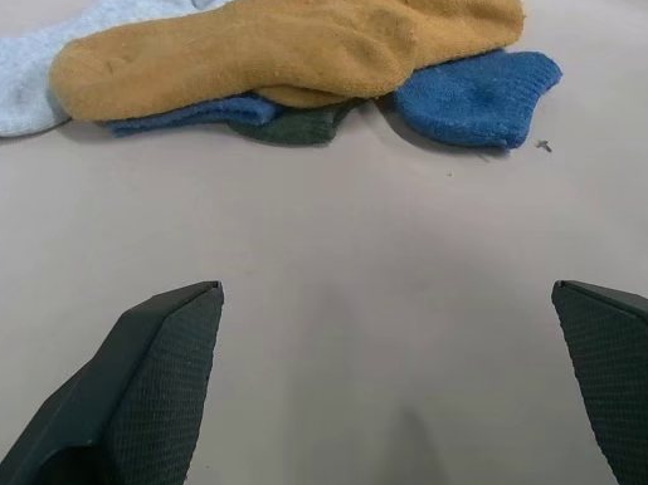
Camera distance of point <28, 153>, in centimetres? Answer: Close to 23.6 centimetres.
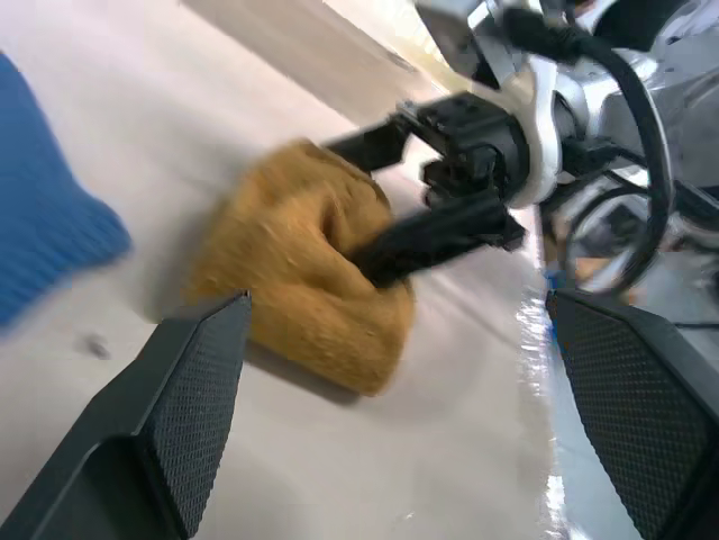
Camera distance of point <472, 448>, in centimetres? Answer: Close to 17.8 centimetres.
